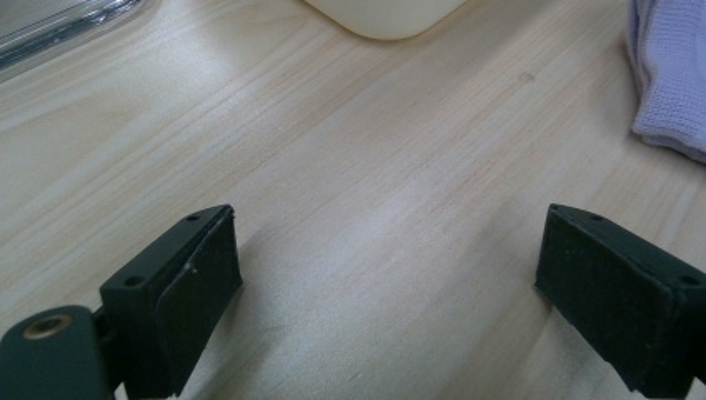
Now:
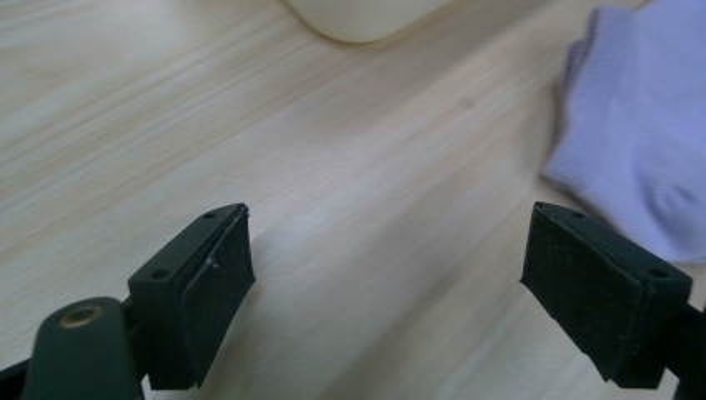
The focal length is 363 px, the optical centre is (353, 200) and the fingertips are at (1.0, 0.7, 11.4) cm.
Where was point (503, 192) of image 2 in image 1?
[591, 158]
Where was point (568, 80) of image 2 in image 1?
[640, 29]
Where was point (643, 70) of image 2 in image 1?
out of view
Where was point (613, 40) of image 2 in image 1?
out of view
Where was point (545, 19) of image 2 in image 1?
out of view
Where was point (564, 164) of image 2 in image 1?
[660, 112]
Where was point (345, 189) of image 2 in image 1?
[415, 177]
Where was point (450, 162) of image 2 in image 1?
[523, 136]
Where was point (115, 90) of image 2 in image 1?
[177, 119]
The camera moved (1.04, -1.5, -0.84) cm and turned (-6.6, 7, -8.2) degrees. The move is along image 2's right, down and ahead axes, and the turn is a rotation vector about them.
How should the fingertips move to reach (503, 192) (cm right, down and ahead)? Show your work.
Same point in image 1: (591, 158)
Lens distortion: small
Corrected for the turn = (591, 158) rotated by (6.6, -7, 8.2) degrees = (541, 149)
Disparity in y = 149 - 192 = -43 px
Pixels from centre = 149 - 200 = -51 px
Depth = (focal length · move down - pixels from centre · move ahead) / disparity = (363 · (-1.5) - (-51) · (-0.84)) / (-43) = (-544.5 - 42.84) / (-43) = -587.34 / (-43) = 13.7 cm
Right of the camera = (x - centre x) · depth / focal length = (503 - 353) · 13.7 / 363 = 5.7 cm
Down from the camera = (y - centre y) · depth / focal length = (192 - 200) · 13.7 / 363 = -0.3 cm
Offset = (right, down, depth) - fingertips = (5.7, -0.3, 13.7) - (1.0, 0.7, 11.4) = (4.7, -1.0, 2.3) cm
Between the fingers? no
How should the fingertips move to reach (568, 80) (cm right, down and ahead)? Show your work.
Same point in image 1: (640, 29)
Lens distortion: small
Corrected for the turn = (640, 29) rotated by (6.6, -7, 8.2) degrees = (610, 32)
Disparity in y = 32 - 80 = -48 px
Pixels from centre = 32 - 200 = -168 px
Depth = (focal length · move down - pixels from centre · move ahead) / disparity = (363 · (-1.5) - (-168) · (-0.84)) / (-48) = (-544.5 - 141.12) / (-48) = -685.62 / (-48) = 14.3 cm
Right of the camera = (x - centre x) · depth / focal length = (568 - 353) · 14.3 / 363 = 8.5 cm
Down from the camera = (y - centre y) · depth / focal length = (80 - 200) · 14.3 / 363 = -4.7 cm
Offset = (right, down, depth) - fingertips = (8.5, -4.7, 14.3) - (1.0, 0.7, 11.4) = (7.5, -5.4, 2.9) cm
Between the fingers? no
